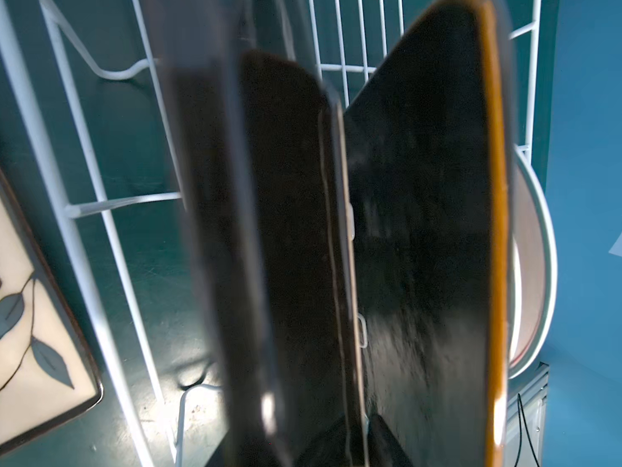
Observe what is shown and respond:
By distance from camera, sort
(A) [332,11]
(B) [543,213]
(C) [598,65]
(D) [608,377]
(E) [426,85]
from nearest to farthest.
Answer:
(E) [426,85] < (B) [543,213] < (A) [332,11] < (C) [598,65] < (D) [608,377]

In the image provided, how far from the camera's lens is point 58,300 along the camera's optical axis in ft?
0.57

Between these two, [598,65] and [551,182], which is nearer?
[598,65]

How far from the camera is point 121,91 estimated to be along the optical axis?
189 mm

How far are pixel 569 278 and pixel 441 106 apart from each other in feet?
2.20

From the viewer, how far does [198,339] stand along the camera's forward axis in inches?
9.08

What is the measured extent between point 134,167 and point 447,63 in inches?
7.88

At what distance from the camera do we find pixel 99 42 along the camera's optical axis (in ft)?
0.59

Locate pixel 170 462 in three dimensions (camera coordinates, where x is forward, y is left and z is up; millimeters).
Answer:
(228, 122, -184)

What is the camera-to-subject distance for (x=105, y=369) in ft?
0.65

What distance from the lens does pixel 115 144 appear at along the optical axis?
0.623 feet

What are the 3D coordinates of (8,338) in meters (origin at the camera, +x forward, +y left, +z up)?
(0.164, 0.184, -0.059)

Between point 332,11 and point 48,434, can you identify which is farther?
point 332,11

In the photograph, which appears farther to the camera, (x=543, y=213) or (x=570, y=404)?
(x=570, y=404)

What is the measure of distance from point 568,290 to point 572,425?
0.29 m

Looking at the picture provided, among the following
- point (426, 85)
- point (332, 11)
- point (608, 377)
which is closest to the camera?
point (426, 85)

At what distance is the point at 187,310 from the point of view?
224 millimetres

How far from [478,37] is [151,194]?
207mm

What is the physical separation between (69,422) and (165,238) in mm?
138

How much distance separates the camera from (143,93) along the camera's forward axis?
194 mm

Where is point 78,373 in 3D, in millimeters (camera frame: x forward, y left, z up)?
(180, 157, -88)

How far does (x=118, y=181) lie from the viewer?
0.632ft

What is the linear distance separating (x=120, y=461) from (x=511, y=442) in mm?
685
